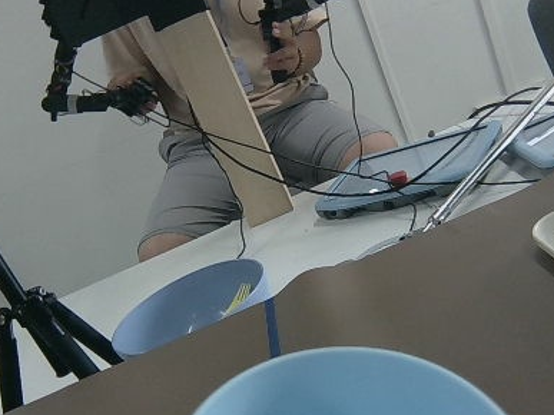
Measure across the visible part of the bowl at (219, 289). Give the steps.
Actual span: about 19.6 cm
Opposite edges: (112, 338), (264, 269)
Span in pixels = sqrt((264 - 112)^2 + (338 - 269)^2) = 167 px
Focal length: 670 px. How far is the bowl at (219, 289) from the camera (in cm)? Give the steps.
Distance = focal length * actual span / span in pixels = 670 * 19.6 / 167 = 78.6 cm
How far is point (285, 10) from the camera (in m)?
1.258
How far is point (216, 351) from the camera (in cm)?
62.6
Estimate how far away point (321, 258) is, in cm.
100.1
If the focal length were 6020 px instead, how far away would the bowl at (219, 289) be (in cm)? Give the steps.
Distance = focal length * actual span / span in pixels = 6020 * 19.6 / 167 = 706.5 cm
